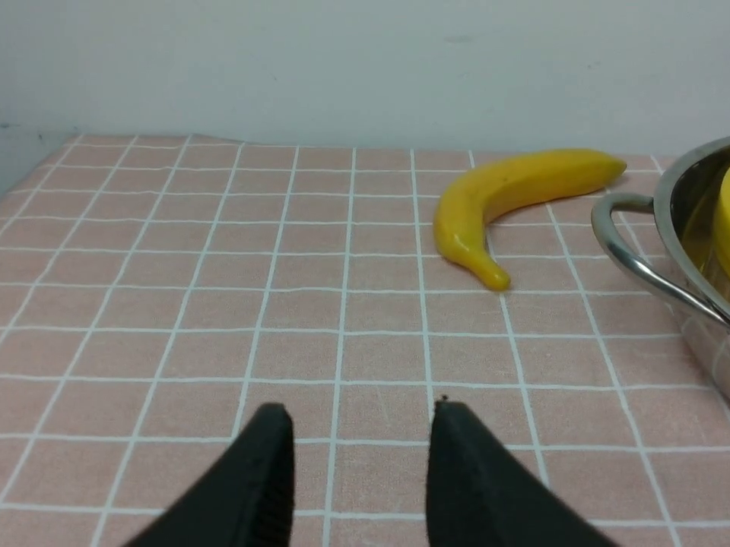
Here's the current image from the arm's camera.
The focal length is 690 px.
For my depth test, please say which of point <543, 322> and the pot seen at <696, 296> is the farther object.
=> point <543, 322>
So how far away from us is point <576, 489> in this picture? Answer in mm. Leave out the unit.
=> 289
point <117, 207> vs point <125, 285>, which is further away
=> point <117, 207>
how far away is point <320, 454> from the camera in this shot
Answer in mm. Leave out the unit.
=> 301
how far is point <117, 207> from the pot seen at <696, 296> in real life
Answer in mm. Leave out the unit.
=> 363
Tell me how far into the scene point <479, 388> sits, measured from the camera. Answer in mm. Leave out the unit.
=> 335
